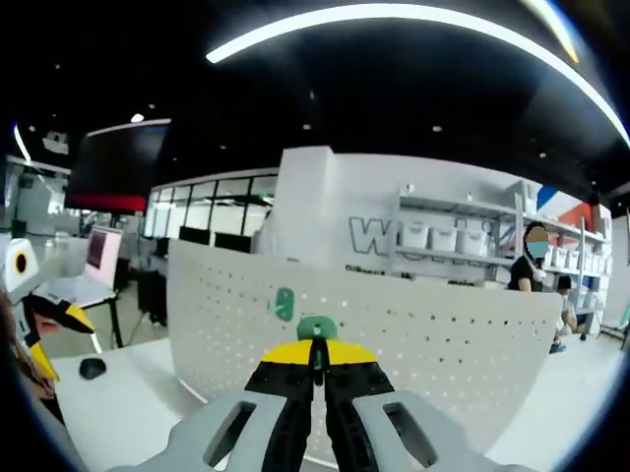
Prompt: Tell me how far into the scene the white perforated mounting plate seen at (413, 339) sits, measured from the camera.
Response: 0.200 metres or so.

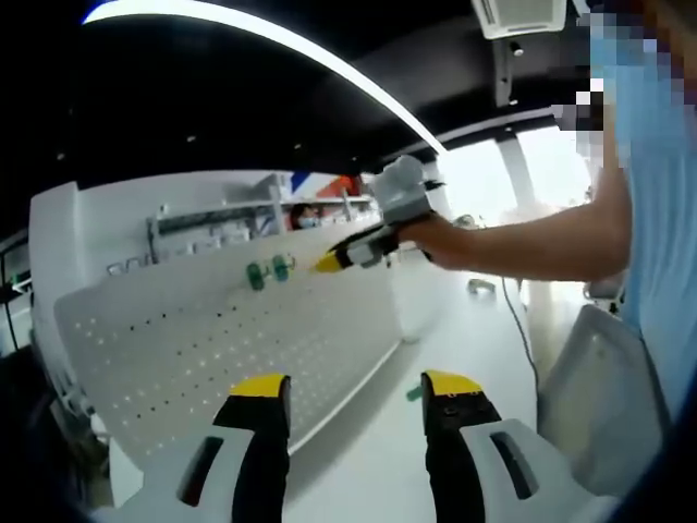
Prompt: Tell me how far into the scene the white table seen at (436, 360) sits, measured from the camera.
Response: 0.507 metres or so.

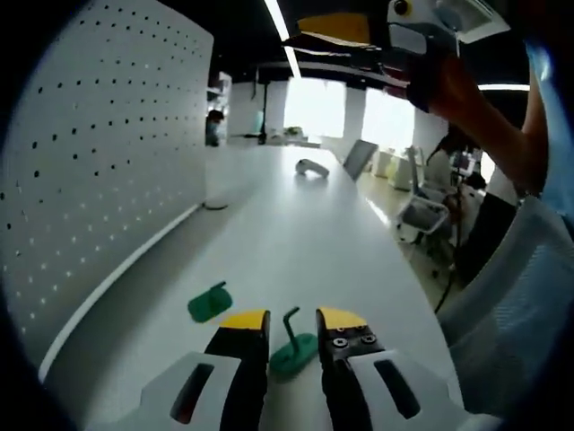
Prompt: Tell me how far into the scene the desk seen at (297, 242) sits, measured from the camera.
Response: 0.275 metres or so.

